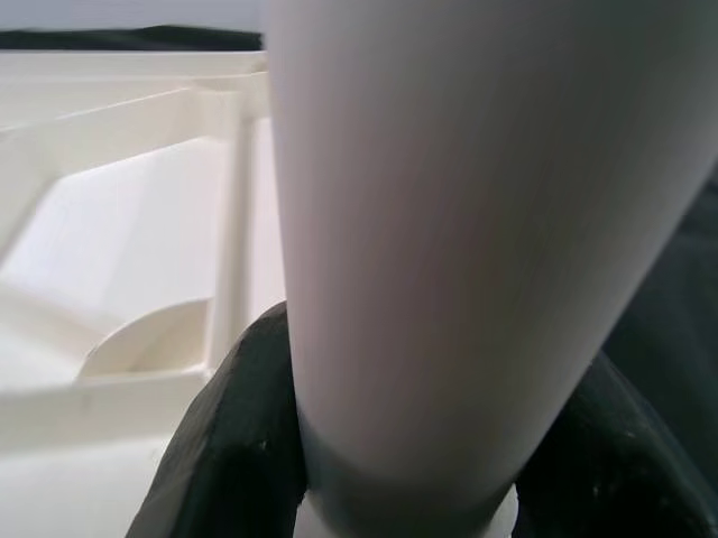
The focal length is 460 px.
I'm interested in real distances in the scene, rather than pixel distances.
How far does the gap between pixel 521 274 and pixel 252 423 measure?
3.7 cm

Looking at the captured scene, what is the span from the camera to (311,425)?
0.060 meters

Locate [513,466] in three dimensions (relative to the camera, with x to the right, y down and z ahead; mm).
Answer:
(21, 27, 60)

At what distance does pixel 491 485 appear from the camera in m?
0.061

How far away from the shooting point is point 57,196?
24.1 centimetres

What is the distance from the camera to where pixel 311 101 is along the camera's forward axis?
0.048 m

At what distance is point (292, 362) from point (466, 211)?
3.1 cm

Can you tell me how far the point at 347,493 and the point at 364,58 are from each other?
5.5 cm

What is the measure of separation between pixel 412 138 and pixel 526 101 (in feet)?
0.036

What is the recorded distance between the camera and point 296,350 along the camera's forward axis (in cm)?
5.8

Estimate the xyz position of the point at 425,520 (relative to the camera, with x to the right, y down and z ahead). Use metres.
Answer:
(0.009, 0.035, 0.062)

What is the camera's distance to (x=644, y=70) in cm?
4.0

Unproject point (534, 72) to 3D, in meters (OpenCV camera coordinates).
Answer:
(0.016, -0.017, 0.040)

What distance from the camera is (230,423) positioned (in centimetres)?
5.6

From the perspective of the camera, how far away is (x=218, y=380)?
0.063m

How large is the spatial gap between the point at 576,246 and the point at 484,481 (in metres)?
0.033

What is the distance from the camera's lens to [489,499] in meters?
0.063
